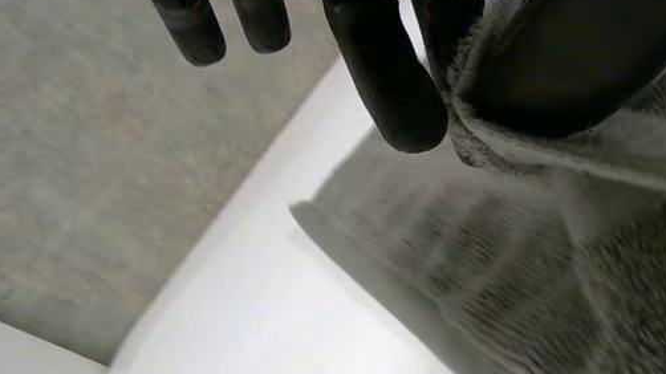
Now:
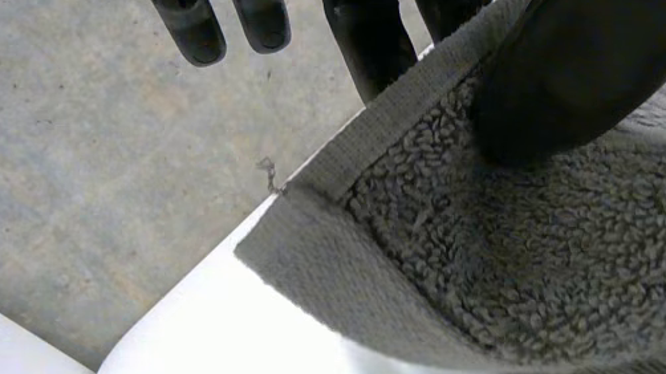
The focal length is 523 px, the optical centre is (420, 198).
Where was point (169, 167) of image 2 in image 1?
[137, 186]
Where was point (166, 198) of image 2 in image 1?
[140, 213]
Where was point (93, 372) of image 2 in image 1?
[106, 366]
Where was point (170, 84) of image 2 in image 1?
[122, 113]
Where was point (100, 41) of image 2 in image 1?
[52, 88]
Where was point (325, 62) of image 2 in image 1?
[260, 69]
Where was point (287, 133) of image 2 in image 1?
[237, 138]
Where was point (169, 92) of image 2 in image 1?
[123, 121]
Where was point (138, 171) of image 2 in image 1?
[111, 194]
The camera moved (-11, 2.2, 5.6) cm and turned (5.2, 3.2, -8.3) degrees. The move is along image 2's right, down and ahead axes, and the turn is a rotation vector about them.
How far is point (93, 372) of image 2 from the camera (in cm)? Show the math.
Same point in image 1: (106, 366)
Lens distortion: small
Corrected for the turn = (106, 366) rotated by (-5.2, -3.2, 8.3) degrees = (28, 374)
Parallax in x = 28 - 93 = -65 px
Pixels from centre = 28 - 420 = -392 px
Depth = (focal length * move right - pixels from centre * move ahead) / parallax = (523 * (-11) - (-392) * 5.6) / (-65) = (-5753 - (-2195.2)) / (-65) = -3557.8 / (-65) = 54.7 cm
